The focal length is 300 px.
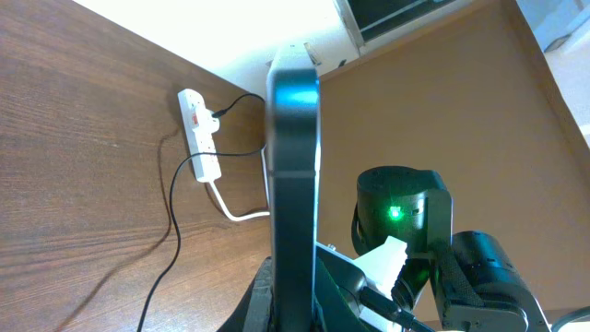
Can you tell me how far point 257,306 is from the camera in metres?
0.063

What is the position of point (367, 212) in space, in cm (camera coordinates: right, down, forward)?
(5.5, 3.5, 22.9)

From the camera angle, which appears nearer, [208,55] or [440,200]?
[440,200]

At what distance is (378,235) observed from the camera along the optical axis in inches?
8.97

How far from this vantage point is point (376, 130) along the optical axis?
36.42 inches

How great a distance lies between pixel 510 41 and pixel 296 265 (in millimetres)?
986

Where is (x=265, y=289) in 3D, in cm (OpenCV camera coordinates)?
(-0.7, 2.9, 7.1)

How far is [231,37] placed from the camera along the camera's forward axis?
2.286ft

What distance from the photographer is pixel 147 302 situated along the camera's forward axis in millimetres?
436

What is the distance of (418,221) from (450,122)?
72.3 centimetres

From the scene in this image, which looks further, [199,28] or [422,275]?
[199,28]

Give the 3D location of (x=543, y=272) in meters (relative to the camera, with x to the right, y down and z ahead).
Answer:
(0.600, 0.256, 0.717)

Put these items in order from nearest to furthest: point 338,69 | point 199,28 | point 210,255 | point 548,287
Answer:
point 210,255 → point 199,28 → point 548,287 → point 338,69

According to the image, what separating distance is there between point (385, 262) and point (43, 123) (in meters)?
0.453

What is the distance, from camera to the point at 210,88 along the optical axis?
0.787m

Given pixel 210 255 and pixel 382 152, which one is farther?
pixel 382 152

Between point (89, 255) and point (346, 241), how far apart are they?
2.328 feet

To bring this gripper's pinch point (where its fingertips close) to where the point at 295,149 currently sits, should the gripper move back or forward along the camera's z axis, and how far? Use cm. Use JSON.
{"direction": "back", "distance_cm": 4.1}

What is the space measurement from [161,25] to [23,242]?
0.456m

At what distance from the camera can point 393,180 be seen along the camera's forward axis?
0.776 ft

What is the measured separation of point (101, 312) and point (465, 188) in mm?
837

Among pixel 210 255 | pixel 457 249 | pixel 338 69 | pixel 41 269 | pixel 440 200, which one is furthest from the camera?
pixel 338 69

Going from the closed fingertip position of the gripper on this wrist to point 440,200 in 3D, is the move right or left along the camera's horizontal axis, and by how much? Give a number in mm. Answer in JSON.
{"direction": "right", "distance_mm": 107}

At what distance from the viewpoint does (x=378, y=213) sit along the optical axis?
22.2 cm

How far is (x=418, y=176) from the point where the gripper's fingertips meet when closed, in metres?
0.174

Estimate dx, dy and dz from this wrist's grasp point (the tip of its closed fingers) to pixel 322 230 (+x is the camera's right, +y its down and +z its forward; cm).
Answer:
(8.8, 17.4, 88.5)

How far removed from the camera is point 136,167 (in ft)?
1.630
